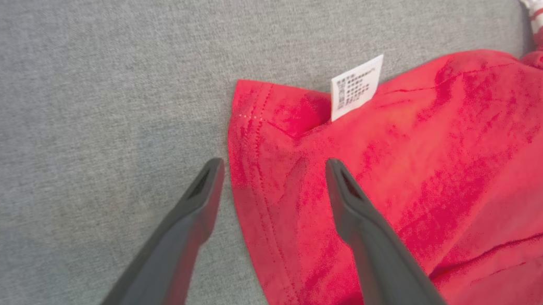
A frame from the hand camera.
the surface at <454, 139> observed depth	6.3 in
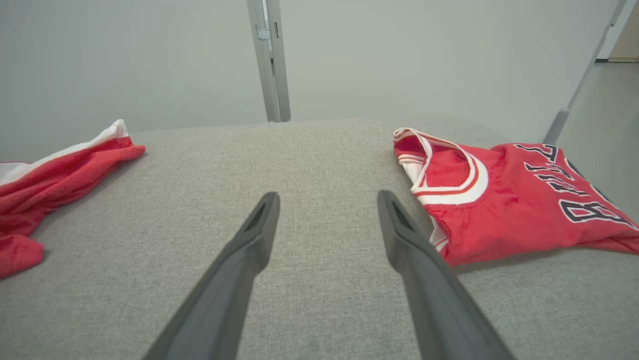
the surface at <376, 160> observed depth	12.7 in
